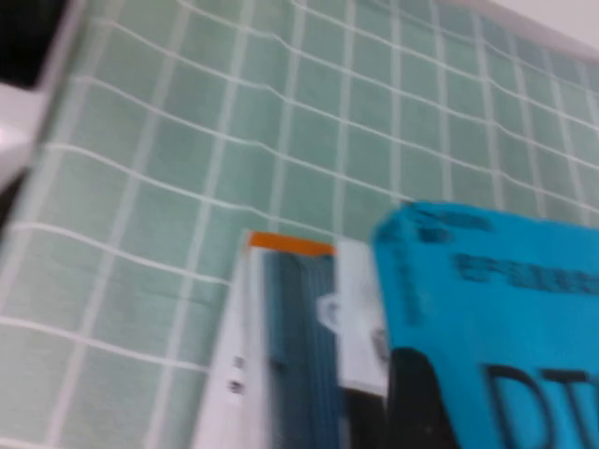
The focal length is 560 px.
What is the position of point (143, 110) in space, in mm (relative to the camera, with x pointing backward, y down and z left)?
(-383, -81, 100)

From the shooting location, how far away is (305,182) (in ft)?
1.301

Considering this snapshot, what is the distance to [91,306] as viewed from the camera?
309 millimetres

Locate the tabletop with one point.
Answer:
(187, 140)

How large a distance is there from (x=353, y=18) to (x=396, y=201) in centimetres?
19.1

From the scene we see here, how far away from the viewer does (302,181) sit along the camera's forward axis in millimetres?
396

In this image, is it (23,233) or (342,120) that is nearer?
(23,233)

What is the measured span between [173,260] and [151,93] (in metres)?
0.128

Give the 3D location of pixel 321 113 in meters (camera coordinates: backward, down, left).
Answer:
(-0.435, -0.090, -0.023)

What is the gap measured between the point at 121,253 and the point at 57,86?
124 millimetres

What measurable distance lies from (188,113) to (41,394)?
0.671ft

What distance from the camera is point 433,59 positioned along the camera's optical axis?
0.512m

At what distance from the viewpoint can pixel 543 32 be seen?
0.584 meters

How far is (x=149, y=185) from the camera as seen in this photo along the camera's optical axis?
0.356 m

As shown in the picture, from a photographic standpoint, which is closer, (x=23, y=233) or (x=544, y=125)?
(x=23, y=233)

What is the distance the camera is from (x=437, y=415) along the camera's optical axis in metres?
0.086

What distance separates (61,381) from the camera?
287 millimetres
